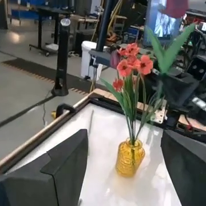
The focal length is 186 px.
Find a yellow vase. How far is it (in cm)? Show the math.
Location: (131, 157)
Edges: (117, 156), (142, 159)
Span in pixels = sqrt((142 - 117)**2 + (159 - 156)**2) = 25 px
Actual span ~ 6.6 cm
Distance = focal length * actual span / span in pixels = 186 * 6.6 / 25 = 49.1 cm
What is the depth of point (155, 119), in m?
0.784
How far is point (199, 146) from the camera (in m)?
0.082
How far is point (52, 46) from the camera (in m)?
4.554
